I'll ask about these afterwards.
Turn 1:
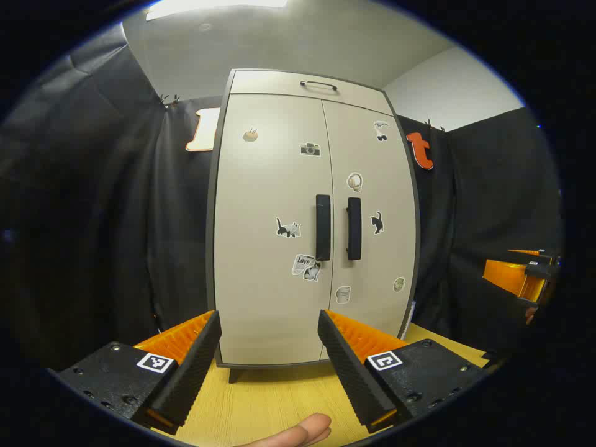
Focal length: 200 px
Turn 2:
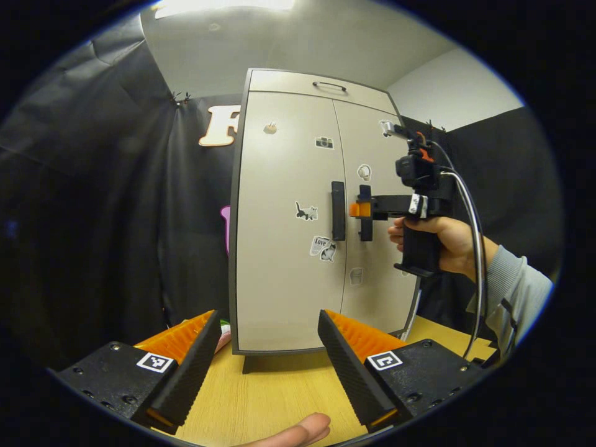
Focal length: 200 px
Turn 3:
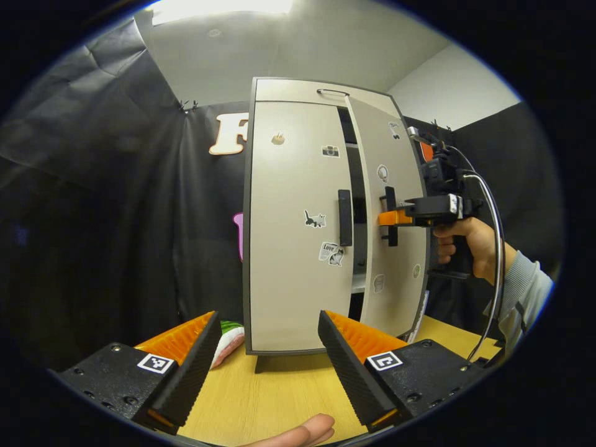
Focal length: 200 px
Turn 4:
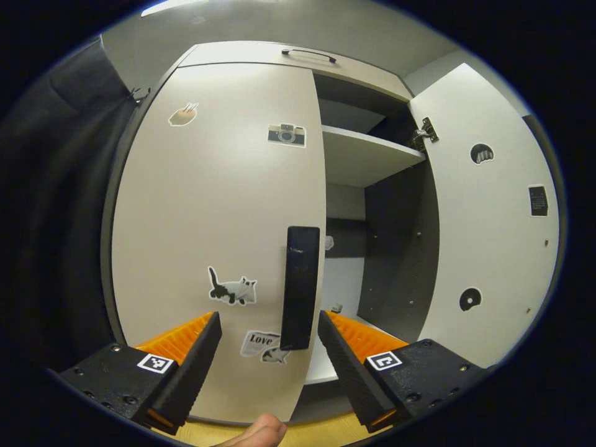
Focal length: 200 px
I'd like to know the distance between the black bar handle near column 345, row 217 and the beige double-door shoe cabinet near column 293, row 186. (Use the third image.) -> 14.3 cm.
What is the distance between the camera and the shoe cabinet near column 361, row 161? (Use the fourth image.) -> 37.6 cm.
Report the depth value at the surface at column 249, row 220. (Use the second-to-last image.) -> 43.0 cm.
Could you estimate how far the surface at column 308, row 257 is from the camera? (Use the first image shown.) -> 40.4 cm.
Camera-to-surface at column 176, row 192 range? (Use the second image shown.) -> 77.4 cm.
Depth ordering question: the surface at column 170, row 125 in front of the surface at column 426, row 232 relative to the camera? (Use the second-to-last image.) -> No.
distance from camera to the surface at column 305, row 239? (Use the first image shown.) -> 40.4 cm.
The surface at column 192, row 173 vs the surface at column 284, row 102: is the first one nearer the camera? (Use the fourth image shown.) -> Yes.
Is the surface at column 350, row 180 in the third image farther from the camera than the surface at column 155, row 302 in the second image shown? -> No.
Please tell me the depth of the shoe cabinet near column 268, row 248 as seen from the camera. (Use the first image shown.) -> 38.7 cm.
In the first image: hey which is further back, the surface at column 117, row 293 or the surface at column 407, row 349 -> The surface at column 117, row 293.
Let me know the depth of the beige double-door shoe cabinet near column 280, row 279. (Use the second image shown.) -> 41.8 cm.
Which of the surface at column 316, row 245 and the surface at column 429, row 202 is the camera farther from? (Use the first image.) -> The surface at column 429, row 202.
